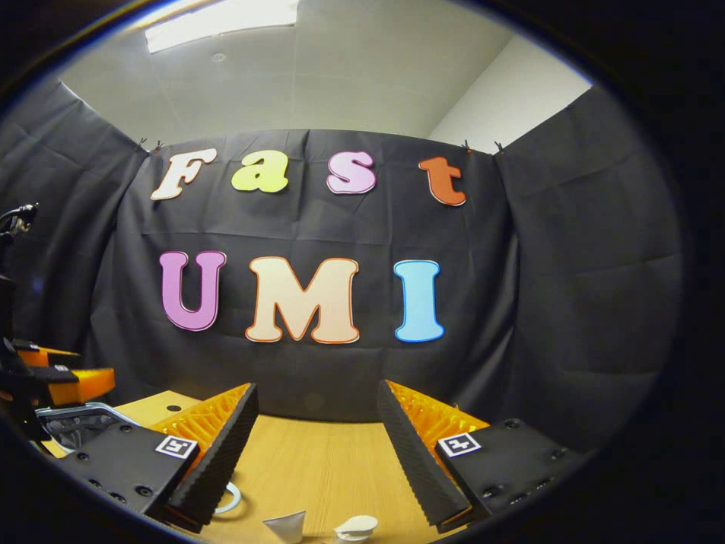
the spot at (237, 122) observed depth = 73 inches.
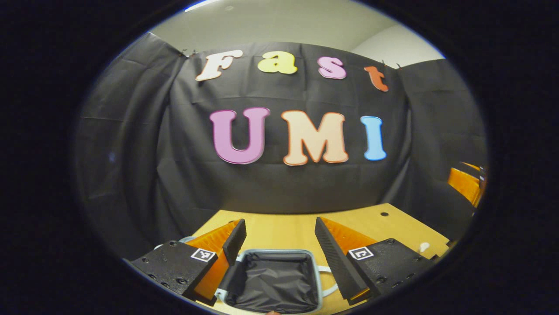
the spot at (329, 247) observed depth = 3 inches.
